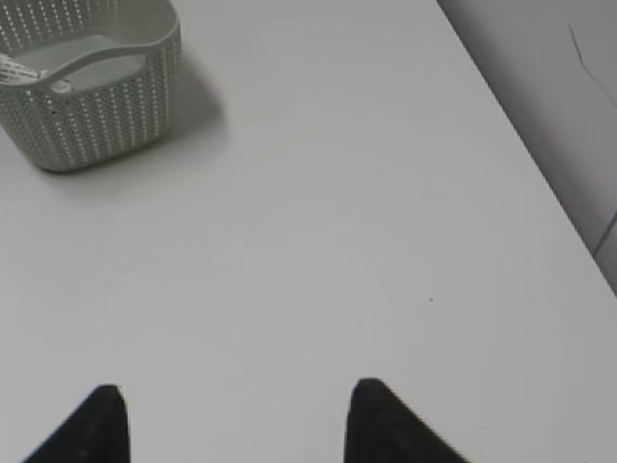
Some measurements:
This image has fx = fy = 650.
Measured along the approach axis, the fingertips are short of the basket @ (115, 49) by 0.37 meters.
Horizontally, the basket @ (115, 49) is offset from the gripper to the left.
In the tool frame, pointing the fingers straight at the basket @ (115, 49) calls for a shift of 0.08 meters left and 0.04 meters up.
